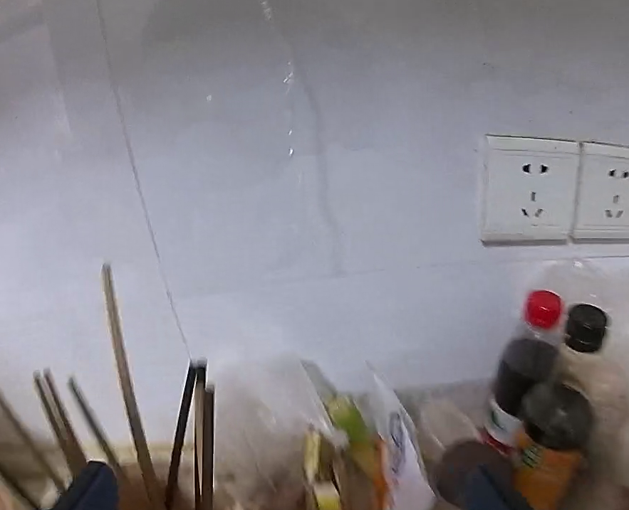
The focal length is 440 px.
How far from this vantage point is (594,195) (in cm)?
32.5

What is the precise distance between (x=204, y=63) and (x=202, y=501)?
278mm

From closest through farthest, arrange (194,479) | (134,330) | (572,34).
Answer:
(194,479)
(572,34)
(134,330)

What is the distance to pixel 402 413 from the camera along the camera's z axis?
27.4cm

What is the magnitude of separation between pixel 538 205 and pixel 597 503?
0.877 feet

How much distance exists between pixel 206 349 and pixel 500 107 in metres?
0.324

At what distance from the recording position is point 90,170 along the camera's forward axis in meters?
0.310

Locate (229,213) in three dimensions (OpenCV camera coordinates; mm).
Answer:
(-65, -33, 333)

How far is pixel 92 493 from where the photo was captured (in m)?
0.087

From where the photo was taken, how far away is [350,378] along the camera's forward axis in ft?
1.325

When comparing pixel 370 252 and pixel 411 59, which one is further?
pixel 370 252

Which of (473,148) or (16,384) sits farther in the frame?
(16,384)

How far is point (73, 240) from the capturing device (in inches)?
13.11

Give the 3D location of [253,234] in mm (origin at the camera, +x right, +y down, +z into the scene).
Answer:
(-47, -17, 342)

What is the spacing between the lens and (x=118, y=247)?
13.34 inches

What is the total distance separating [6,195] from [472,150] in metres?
0.382

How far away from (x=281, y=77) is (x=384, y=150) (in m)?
0.091

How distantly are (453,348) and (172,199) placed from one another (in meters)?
0.281

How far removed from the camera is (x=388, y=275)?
1.182 feet

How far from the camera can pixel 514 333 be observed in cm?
38.8

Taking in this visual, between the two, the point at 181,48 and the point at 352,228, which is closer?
the point at 181,48

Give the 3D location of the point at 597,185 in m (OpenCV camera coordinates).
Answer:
(0.242, -0.072, 0.322)

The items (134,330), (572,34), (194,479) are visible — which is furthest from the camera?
(134,330)
